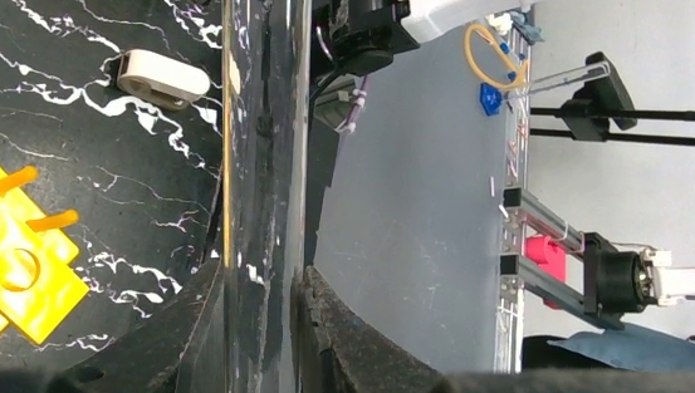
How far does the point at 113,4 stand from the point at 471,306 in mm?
584

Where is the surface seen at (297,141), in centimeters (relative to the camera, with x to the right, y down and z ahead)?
(-1.1, -1.2, 11.6)

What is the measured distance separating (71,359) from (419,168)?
1.573ft

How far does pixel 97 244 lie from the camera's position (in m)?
0.372

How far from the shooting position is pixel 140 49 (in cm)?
42.0

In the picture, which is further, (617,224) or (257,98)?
(617,224)

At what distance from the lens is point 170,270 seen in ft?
1.362

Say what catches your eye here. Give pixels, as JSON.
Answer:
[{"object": "clear tube", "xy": [263, 124]}]

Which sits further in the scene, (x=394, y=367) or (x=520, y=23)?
(x=520, y=23)

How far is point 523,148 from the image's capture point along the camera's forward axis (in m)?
0.966

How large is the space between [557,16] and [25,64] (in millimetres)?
2666

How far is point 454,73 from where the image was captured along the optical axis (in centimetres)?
81.3

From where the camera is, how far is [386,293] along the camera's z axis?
626 mm

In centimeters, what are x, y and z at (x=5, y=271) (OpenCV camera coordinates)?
(-16.7, 3.7, 24.4)

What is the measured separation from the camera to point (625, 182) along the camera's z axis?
2264 mm

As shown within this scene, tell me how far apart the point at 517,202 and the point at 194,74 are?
2.021ft

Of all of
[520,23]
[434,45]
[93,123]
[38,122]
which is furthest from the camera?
[520,23]

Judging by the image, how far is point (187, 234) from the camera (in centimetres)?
43.2
